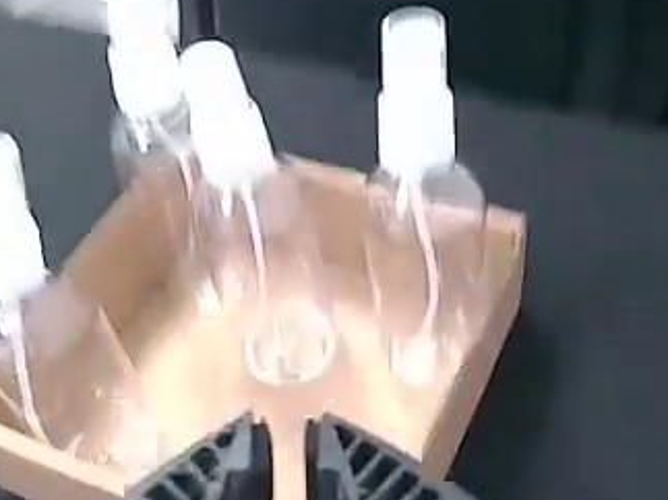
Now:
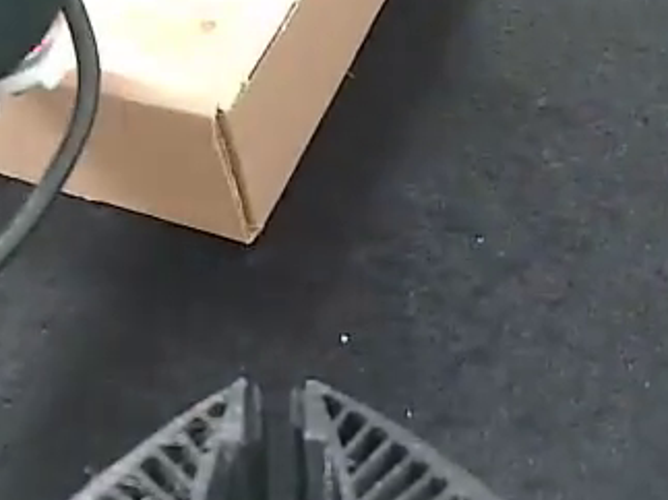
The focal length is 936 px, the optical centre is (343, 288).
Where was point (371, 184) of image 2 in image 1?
out of view
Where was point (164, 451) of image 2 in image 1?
on the gripper
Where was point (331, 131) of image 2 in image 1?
out of view
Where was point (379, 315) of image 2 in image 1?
out of view
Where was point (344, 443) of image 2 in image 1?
on the gripper
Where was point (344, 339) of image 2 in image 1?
out of view
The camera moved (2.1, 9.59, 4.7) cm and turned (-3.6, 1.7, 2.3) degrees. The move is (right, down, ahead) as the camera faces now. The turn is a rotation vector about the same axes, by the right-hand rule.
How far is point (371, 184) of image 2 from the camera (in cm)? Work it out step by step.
Same point in image 1: out of view, so can't triangulate
Depth by eye ≈ 26.6 cm
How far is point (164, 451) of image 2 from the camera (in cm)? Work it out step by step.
Same point in image 1: it moves with the camera, so can't triangulate
Depth by eye ≈ 11.7 cm
